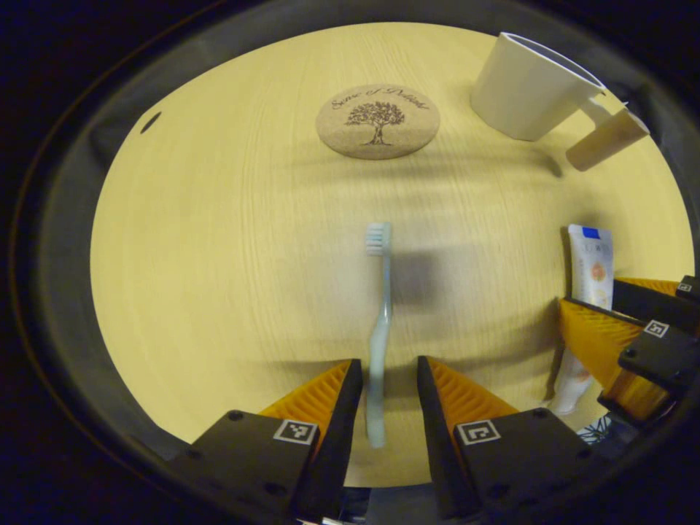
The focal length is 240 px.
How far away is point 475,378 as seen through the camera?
0.12 metres

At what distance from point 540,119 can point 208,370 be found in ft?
1.07

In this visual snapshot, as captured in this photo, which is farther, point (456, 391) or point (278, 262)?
point (278, 262)

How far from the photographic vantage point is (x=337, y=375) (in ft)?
0.38

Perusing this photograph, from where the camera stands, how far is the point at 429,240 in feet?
0.42

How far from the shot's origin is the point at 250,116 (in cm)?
15.3

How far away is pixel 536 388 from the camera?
0.369ft

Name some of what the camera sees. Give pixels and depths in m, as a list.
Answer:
- pale green toothbrush [378,347]: 0.128 m
- round cork coaster [376,120]: 0.131 m
- wooden table [215,254]: 0.150 m
- tube [590,262]: 0.096 m

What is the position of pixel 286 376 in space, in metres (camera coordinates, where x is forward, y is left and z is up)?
(0.140, 0.048, -0.088)

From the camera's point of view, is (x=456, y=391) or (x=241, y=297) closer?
(x=456, y=391)

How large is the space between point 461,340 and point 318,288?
9.5 cm

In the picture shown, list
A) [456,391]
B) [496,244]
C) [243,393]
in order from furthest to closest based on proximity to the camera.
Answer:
[243,393]
[496,244]
[456,391]

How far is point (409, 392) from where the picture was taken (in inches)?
5.04

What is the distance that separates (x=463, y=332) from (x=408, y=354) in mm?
38

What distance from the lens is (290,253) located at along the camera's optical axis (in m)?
0.14

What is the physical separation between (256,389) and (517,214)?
0.23 meters

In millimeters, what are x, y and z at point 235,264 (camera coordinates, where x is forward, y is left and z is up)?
(147, 80, -1)

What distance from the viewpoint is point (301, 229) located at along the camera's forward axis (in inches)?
5.54
